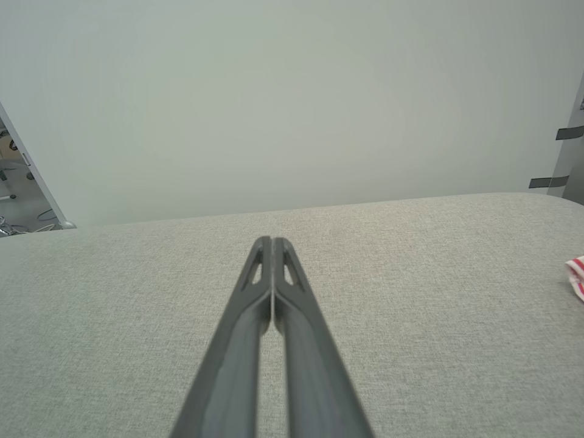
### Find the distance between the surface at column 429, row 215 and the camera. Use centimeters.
40.4 cm.

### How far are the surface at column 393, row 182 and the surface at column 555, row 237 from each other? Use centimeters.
~32.3 cm

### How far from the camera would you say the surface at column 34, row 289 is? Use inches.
That's 13.2 in.

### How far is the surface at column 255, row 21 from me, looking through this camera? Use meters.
Roughly 0.508 m from the viewpoint.

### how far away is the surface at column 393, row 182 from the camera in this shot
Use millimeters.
640 mm from the camera.

